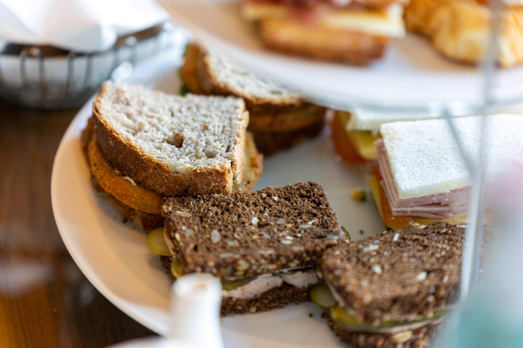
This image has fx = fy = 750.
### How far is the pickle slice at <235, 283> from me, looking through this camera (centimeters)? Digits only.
34.6

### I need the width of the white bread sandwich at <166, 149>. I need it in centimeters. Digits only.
9.5

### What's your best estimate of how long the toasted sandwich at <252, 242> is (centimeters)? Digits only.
9.2

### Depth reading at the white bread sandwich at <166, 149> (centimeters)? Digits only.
39.0

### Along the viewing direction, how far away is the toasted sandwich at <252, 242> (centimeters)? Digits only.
34.9

